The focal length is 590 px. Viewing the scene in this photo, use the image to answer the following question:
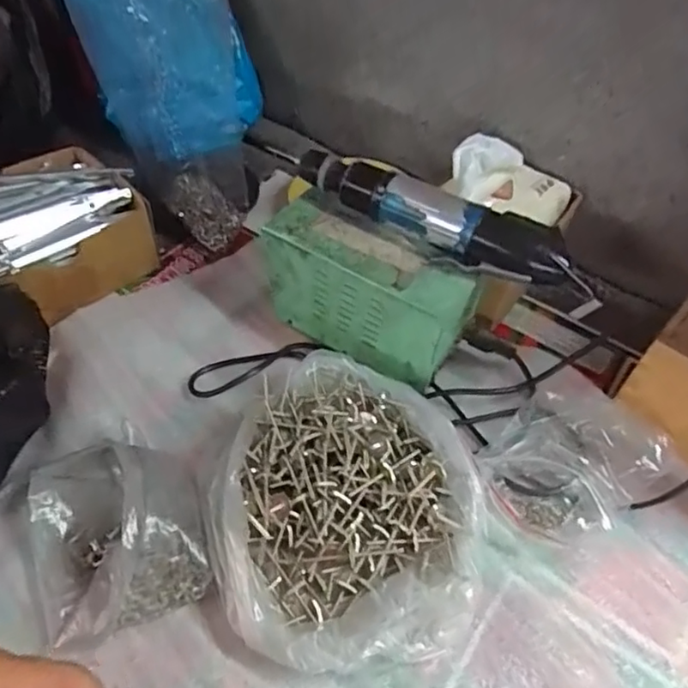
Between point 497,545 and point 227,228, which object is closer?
point 497,545

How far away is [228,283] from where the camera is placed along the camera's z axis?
53.2 centimetres

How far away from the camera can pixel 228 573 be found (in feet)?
1.124

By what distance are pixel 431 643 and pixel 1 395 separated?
31.2 cm

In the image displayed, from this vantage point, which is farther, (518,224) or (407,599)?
(518,224)

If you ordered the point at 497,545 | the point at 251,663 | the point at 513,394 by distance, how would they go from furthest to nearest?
the point at 513,394, the point at 497,545, the point at 251,663

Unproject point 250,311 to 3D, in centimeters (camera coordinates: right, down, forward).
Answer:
(-8.1, -2.8, 51.4)

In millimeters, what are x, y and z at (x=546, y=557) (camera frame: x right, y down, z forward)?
(133, 139, 387)

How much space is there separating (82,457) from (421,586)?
22.4 centimetres

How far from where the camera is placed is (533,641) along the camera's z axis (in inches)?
14.10

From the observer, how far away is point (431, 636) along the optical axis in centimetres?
33.7

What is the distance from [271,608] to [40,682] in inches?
5.13

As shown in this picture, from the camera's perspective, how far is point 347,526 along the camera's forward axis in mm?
372

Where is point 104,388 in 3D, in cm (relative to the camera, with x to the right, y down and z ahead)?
(-17.9, 3.3, 44.3)

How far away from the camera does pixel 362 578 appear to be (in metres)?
0.363

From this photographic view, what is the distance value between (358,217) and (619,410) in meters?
0.237

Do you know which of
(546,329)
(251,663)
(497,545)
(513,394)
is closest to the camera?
(251,663)

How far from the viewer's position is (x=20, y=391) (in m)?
0.403

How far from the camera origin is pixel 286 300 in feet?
1.574

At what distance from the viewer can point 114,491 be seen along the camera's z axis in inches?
15.04

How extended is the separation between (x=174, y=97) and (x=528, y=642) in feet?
1.636

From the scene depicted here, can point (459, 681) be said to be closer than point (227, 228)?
Yes

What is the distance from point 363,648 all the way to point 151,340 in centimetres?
27.9
